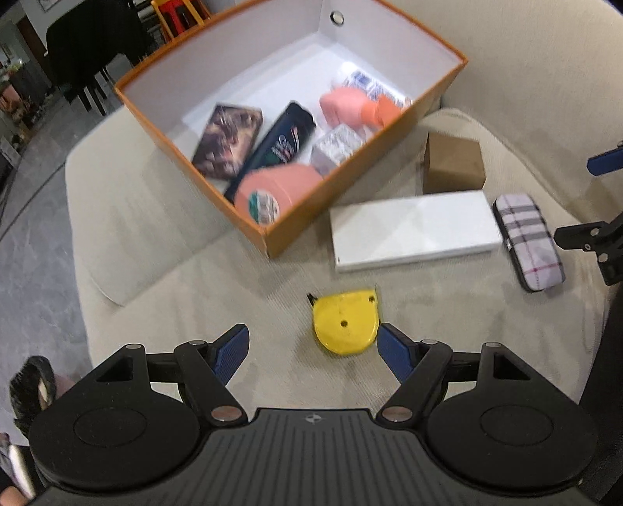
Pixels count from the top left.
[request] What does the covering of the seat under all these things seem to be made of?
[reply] It seems to be made of a woven fabric.
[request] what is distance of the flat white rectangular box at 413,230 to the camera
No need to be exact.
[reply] ~22 cm
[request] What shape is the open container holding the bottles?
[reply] Rectangular, with raised sides
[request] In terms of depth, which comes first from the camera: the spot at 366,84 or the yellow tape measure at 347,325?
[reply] The yellow tape measure
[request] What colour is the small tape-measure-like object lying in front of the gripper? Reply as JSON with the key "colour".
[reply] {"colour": "yellow"}
